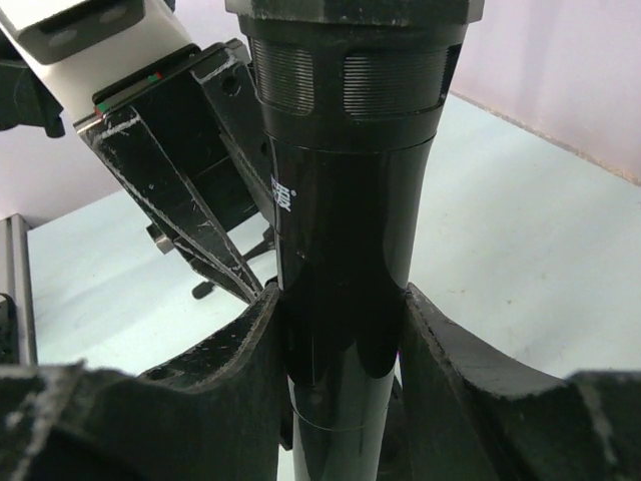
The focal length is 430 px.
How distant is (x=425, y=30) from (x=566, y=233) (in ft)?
1.580

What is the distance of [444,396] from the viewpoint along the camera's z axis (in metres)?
0.071

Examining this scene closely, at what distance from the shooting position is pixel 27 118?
0.800 feet

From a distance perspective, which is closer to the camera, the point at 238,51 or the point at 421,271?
the point at 238,51

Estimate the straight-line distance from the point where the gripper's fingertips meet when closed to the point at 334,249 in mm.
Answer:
53

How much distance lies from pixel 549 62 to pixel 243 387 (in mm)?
647

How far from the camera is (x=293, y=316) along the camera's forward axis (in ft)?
0.384

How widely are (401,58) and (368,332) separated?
0.222 ft

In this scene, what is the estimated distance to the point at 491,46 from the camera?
2.110 feet

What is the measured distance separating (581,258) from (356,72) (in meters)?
0.467

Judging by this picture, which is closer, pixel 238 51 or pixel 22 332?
pixel 238 51

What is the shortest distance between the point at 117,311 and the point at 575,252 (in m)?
0.532

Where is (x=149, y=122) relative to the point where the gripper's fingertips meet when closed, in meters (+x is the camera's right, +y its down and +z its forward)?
(-0.079, -0.067, 0.034)

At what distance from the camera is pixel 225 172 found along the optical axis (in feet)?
0.705

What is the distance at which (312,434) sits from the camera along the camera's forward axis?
139 millimetres

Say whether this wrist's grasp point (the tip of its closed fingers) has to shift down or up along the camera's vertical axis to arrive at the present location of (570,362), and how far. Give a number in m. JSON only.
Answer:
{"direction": "down", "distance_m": 0.092}

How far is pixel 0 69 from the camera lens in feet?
0.741

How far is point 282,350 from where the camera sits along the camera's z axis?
112 mm

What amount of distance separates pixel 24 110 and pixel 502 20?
0.611m

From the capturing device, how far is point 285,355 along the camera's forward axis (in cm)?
11.7

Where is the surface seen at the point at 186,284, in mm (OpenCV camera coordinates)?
(-162, 53, 535)

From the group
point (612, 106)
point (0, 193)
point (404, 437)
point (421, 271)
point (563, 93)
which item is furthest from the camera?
point (0, 193)

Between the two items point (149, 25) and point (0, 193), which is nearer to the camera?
point (149, 25)

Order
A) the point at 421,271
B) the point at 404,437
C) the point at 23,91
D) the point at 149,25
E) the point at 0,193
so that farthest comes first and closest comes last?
the point at 0,193
the point at 421,271
the point at 404,437
the point at 23,91
the point at 149,25

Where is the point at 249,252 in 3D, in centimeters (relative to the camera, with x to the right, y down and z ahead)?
(-8.7, 1.4, 54.2)

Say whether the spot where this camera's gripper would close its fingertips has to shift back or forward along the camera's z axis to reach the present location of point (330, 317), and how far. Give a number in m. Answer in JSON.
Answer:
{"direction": "back", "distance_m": 0.039}

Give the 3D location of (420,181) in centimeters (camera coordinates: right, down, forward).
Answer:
(2.3, -1.4, 9.9)
